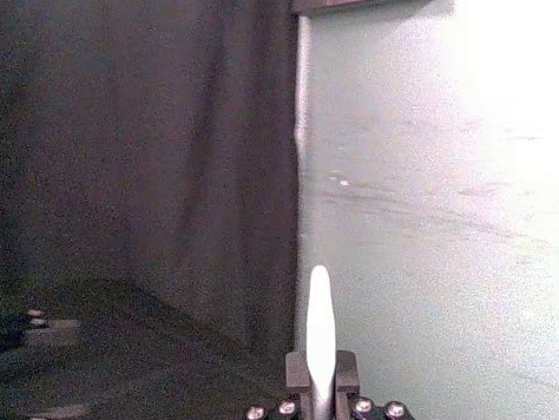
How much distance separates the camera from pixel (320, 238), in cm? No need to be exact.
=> 86 centimetres
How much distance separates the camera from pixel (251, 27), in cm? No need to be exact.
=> 79 centimetres
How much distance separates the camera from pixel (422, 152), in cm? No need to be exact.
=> 70 centimetres
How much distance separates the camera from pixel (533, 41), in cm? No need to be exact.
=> 57 centimetres
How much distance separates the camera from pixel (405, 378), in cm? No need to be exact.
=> 77 centimetres
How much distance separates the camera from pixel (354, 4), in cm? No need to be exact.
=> 72 centimetres
